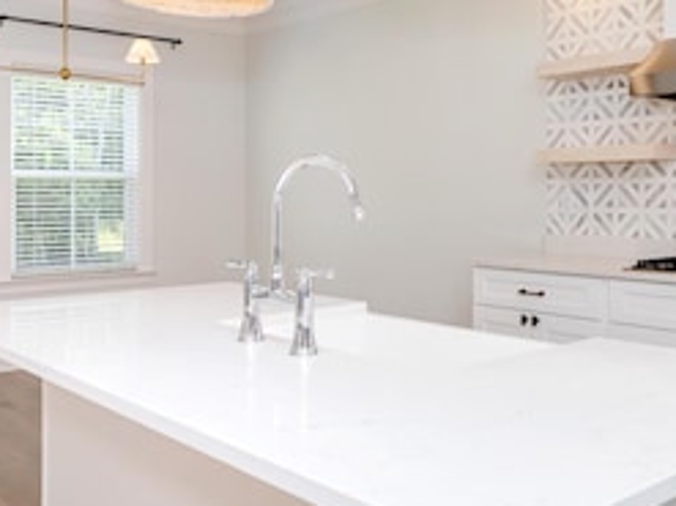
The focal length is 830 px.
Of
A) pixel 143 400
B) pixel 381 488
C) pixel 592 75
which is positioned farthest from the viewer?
pixel 592 75

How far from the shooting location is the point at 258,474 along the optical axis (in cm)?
118

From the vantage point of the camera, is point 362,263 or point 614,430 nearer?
point 614,430

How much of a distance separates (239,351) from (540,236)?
275cm

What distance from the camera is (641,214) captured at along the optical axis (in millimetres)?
3838

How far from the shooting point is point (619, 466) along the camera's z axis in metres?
1.07

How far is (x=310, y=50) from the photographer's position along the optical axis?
5978 millimetres

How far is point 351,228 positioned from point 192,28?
206cm

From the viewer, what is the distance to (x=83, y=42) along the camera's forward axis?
5.90 meters

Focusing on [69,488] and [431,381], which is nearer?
[431,381]

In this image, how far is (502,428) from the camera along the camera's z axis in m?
1.26

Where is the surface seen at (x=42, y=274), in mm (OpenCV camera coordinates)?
(-1913, 121, 5849)

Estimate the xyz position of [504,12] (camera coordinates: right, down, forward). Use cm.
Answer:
(93, -134, 444)

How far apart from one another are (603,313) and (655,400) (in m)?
2.05

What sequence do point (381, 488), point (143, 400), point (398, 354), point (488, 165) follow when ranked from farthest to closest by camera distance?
point (488, 165) → point (398, 354) → point (143, 400) → point (381, 488)

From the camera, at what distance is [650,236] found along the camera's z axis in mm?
3806

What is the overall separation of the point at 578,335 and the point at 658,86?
3.58 feet

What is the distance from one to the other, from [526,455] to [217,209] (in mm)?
5632

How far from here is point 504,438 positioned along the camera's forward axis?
1.21 m

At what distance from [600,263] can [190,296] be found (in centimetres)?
185

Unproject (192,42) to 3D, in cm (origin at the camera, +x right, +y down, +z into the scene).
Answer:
(-107, -161, 639)

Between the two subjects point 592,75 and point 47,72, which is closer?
point 592,75

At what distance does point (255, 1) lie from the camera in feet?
6.82
